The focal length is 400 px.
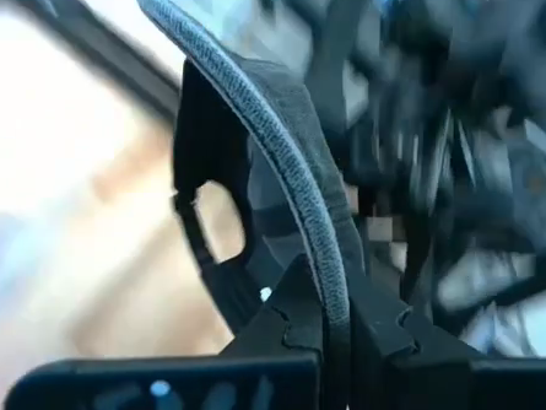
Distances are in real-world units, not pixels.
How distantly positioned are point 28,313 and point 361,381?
1.103 feet

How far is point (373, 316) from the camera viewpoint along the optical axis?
0.07 meters

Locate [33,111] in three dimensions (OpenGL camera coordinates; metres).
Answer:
(-0.255, 0.100, -0.437)

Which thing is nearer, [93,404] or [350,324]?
[93,404]

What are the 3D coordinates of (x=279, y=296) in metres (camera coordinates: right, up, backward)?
(0.001, -0.019, -0.080)

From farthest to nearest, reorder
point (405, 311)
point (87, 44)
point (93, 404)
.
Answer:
point (87, 44), point (405, 311), point (93, 404)

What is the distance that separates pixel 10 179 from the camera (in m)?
0.38

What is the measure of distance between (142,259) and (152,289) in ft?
0.11

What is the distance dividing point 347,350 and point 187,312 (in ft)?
1.14

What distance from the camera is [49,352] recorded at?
32.1 centimetres

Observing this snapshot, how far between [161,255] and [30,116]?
20.3 cm

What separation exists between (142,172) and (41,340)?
20.9 centimetres

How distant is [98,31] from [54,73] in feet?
0.36

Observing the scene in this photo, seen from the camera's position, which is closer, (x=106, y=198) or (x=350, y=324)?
(x=350, y=324)

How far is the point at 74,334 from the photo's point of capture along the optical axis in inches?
13.31

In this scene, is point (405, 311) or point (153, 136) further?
point (153, 136)

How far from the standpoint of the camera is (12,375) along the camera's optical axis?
0.30 m

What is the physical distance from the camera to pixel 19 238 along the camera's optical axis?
0.36 meters

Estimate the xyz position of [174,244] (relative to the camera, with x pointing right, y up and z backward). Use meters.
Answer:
(-0.107, -0.044, -0.441)

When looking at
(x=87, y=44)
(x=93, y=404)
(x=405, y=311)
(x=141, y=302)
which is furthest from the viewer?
(x=87, y=44)

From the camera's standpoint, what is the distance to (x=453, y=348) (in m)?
0.06

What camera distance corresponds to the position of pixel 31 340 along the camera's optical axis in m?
0.32

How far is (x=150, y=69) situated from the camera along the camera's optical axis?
1.868ft
